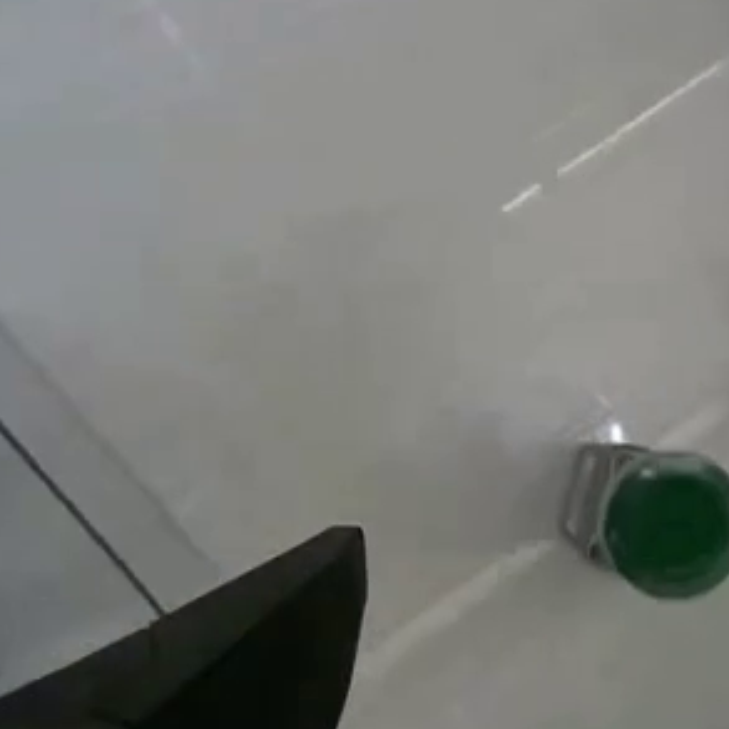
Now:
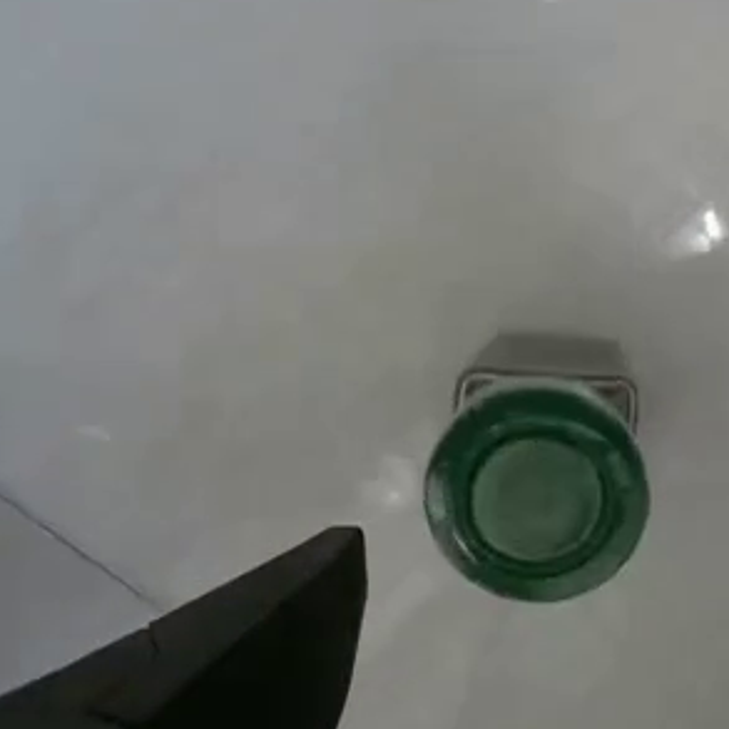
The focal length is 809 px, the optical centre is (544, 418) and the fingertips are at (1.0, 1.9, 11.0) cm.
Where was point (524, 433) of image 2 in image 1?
[669, 482]
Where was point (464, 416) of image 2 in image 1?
[626, 478]
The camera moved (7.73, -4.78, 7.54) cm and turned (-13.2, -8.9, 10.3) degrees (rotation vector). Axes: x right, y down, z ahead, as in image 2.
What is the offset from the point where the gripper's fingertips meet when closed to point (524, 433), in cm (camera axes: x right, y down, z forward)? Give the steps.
Same point in image 1: (669, 482)
Lens distortion: small
Without the rotation = (669, 482) rotated by (13.2, 8.9, -10.3) degrees = (797, 258)
Shift in x = 797 - 524 = 273 px
Pixels from centre = 797 - 544 = 253 px
Depth = (focal length · move right - pixels from centre · move ahead) / shift = (809 · 7.73 - 253 · 7.54) / 273 = (6253.57 - 1907.62) / 273 = 4345.95 / 273 = 15.9 cm
Right of the camera = (x - centre x) · depth / focal length = (524 - 544) · 15.9 / 809 = -0.4 cm
Down from the camera = (y - centre y) · depth / focal length = (433 - 418) · 15.9 / 809 = 0.3 cm
Offset = (right, down, depth) - fingertips = (-0.4, 0.3, 15.9) - (1.0, 1.9, 11.0) = (-1.4, -1.6, 4.9) cm
Would closing now pinch that exact spot? no
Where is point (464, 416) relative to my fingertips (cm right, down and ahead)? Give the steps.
Same point in image 1: (626, 478)
Lens distortion: small
Without the rotation = (626, 478) rotated by (13.2, 8.9, -10.3) degrees = (750, 262)
Shift in x = 750 - 464 = 286 px
Pixels from centre = 750 - 544 = 206 px
Depth = (focal length · move right - pixels from centre · move ahead) / shift = (809 · 7.73 - 206 · 7.54) / 286 = (6253.57 - 1553.24) / 286 = 4700.33 / 286 = 16.4 cm
Right of the camera = (x - centre x) · depth / focal length = (464 - 544) · 16.4 / 809 = -1.6 cm
Down from the camera = (y - centre y) · depth / focal length = (416 - 418) · 16.4 / 809 = 0.0 cm
Offset = (right, down, depth) - fingertips = (-1.6, 0.0, 16.4) - (1.0, 1.9, 11.0) = (-2.6, -1.9, 5.4) cm
Would closing now pinch that exact spot? no
